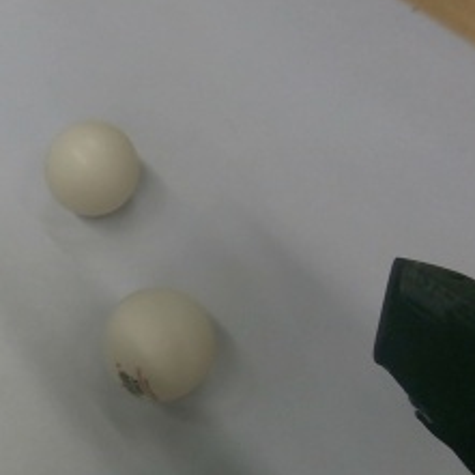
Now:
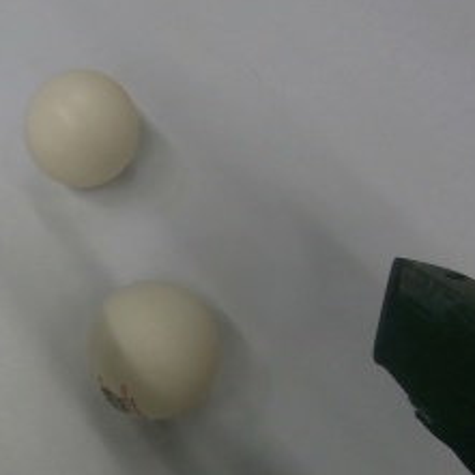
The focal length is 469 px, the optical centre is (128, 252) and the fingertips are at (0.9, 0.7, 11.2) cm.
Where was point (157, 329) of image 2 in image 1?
[165, 323]
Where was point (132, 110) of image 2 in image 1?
[134, 155]
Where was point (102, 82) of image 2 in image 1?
[111, 132]
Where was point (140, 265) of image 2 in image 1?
[141, 280]
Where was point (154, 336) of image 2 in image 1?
[162, 328]
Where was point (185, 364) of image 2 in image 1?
[189, 351]
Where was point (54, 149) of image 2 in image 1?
[69, 183]
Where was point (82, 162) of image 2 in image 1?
[92, 194]
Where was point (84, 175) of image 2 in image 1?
[94, 204]
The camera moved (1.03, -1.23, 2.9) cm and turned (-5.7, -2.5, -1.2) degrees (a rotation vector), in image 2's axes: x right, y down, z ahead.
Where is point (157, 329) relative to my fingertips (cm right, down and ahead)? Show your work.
In image 1: (165, 323)
Lens distortion: small
Without the rotation = (165, 323) rotated by (5.7, 2.5, 1.2) degrees = (184, 277)
Disparity in y = 277 - 329 = -52 px
Pixels from centre = 277 - 252 = 25 px
Depth = (focal length * move down - pixels from centre * move ahead) / disparity = (469 * (-1.23) - 25 * 2.9) / (-52) = (-576.87 - 72.5) / (-52) = -649.37 / (-52) = 12.5 cm
Right of the camera = (x - centre x) * depth / focal length = (157 - 128) * 12.5 / 469 = 0.8 cm
Down from the camera = (y - centre y) * depth / focal length = (329 - 252) * 12.5 / 469 = 2.1 cm
From the fingertips = (right, down, depth) - fingertips = (0.8, 2.1, 12.5) - (0.9, 0.7, 11.2) = (-0.1, 1.4, 1.3) cm
Is that point where the fingertips would close? maybe
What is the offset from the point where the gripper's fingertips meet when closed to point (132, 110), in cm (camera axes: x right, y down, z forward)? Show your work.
In image 1: (134, 155)
Lens distortion: small
Without the rotation = (134, 155) rotated by (5.7, 2.5, 1.2) degrees = (158, 105)
Disparity in x = 158 - 132 = 26 px
Pixels from centre = 158 - 128 = 30 px
Depth = (focal length * move right - pixels from centre * move ahead) / disparity = (469 * 1.03 - 30 * 2.9) / 26 = (483.07 - 87) / 26 = 396.07 / 26 = 15.2 cm
Right of the camera = (x - centre x) * depth / focal length = (132 - 128) * 15.2 / 469 = 0.1 cm
Down from the camera = (y - centre y) * depth / focal length = (110 - 252) * 15.2 / 469 = -4.6 cm
From the fingertips = (right, down, depth) - fingertips = (0.1, -4.6, 15.2) - (0.9, 0.7, 11.2) = (-0.8, -5.3, 4.0) cm
Is that point where the fingertips would close? no
